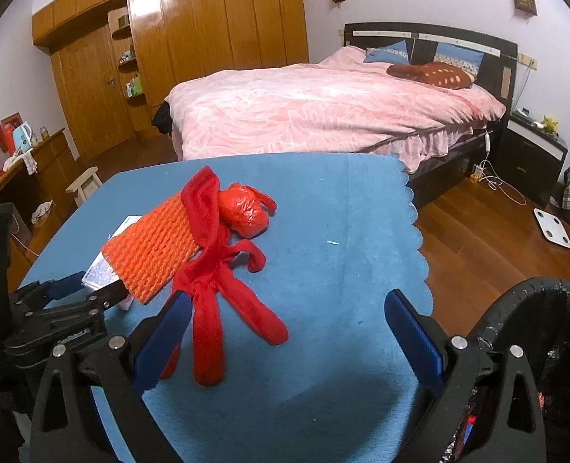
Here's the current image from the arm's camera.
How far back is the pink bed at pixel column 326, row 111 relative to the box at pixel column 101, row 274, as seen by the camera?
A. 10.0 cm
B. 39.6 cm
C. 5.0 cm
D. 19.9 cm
B

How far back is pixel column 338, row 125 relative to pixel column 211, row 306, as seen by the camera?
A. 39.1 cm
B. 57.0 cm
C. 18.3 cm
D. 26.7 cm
A

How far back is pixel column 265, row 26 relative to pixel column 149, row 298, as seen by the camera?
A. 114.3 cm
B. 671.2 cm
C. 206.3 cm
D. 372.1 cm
C

